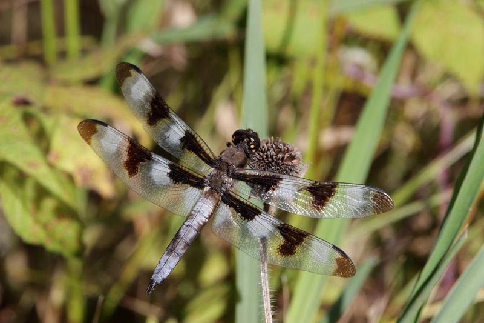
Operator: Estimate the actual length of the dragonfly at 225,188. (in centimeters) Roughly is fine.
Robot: 8 centimetres
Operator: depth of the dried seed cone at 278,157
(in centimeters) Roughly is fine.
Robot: 20 centimetres
